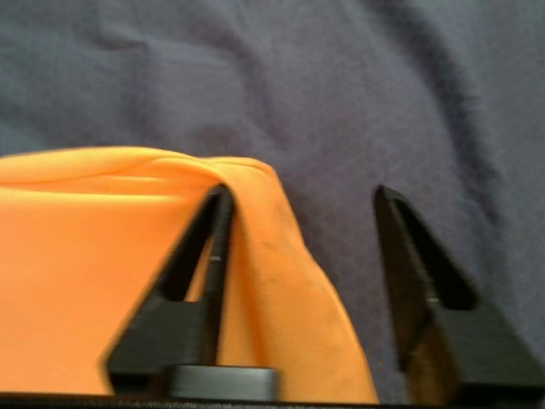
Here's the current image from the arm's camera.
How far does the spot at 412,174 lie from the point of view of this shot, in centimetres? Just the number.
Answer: 18.2
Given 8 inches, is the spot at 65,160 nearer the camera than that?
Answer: Yes.
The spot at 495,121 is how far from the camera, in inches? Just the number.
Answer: 7.7
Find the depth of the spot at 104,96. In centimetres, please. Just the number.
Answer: 18.5
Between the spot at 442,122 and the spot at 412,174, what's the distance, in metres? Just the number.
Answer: 0.037
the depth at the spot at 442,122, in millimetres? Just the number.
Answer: 194
